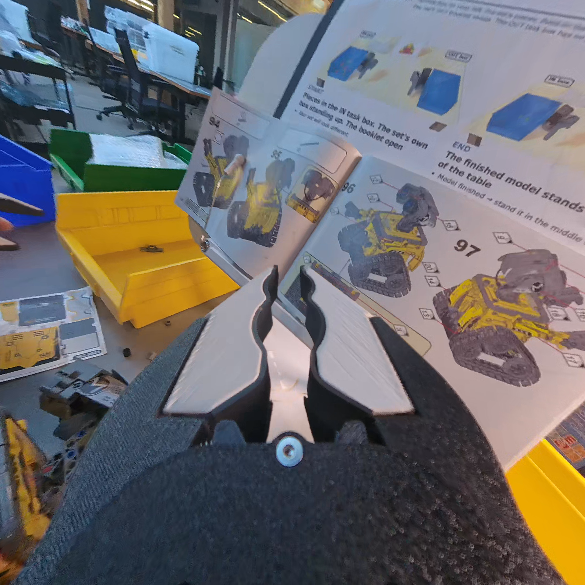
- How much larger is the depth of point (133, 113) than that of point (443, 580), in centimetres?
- by 357.2 cm
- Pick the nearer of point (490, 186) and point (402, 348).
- Closer: point (402, 348)
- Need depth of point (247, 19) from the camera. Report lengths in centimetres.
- Looks like 454.6 cm.
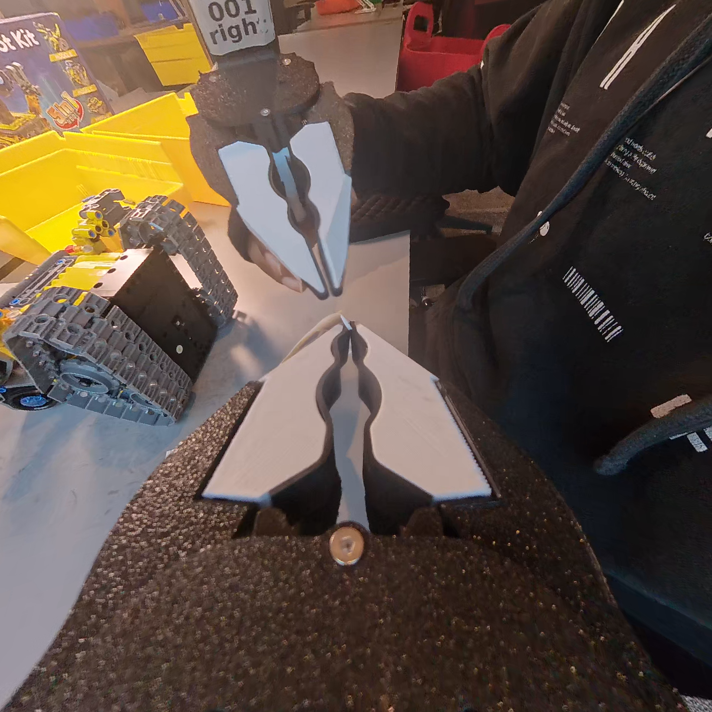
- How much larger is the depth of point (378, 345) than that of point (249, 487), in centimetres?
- by 5.0 cm
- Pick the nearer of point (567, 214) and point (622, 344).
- Closer: point (622, 344)
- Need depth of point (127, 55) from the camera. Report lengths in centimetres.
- Looks like 77.9 cm.
